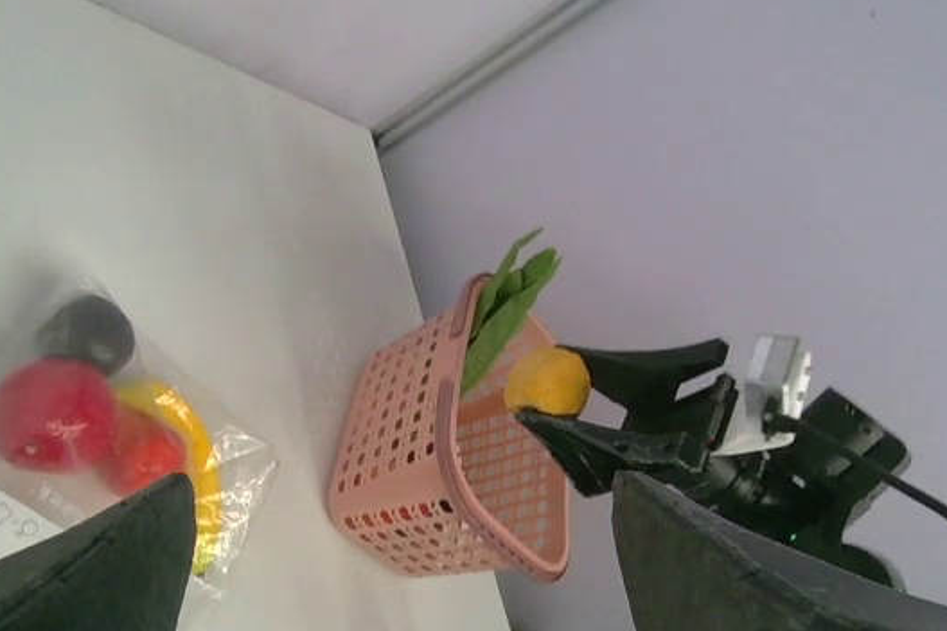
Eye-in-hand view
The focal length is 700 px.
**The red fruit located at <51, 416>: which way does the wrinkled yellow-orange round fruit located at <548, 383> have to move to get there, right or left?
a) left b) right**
a)

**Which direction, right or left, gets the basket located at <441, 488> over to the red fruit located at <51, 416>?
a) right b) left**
b)

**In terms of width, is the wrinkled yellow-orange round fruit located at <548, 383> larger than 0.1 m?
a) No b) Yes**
a)

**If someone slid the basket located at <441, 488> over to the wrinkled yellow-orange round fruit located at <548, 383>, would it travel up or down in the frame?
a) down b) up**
b)

